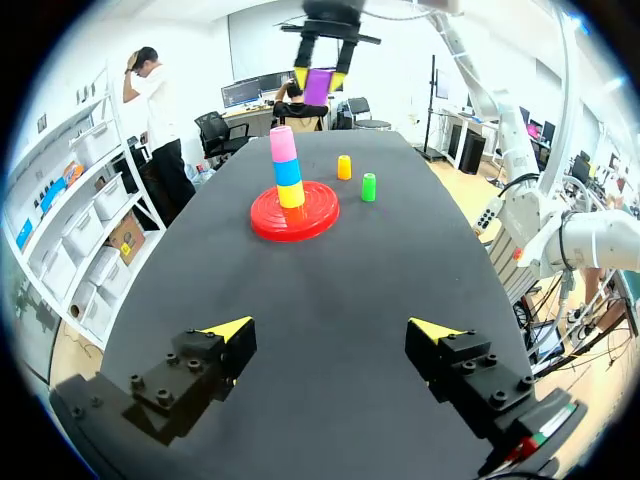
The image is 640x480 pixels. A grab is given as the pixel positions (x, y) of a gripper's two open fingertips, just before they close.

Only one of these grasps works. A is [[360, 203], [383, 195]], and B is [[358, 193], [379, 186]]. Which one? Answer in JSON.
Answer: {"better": "B", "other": "misses"}

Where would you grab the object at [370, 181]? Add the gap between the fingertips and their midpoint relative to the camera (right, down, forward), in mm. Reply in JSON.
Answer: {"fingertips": [[357, 188], [379, 190]], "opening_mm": 45, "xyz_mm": [78, -110, 411]}

